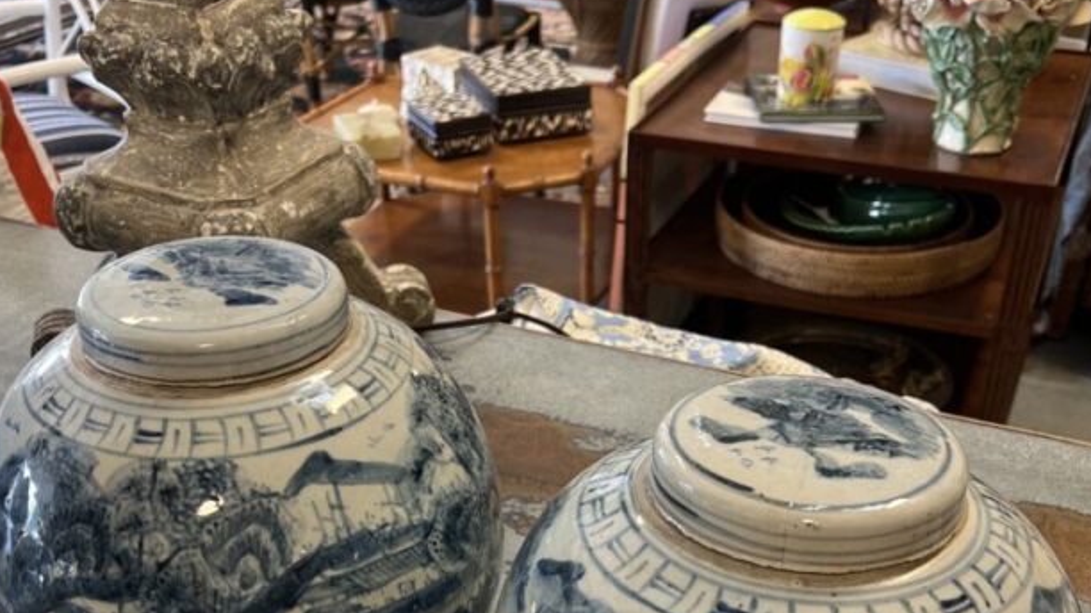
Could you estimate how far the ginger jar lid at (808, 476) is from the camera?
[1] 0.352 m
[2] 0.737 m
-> 2
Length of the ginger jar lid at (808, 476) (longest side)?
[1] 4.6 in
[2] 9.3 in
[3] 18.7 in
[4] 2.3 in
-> 1
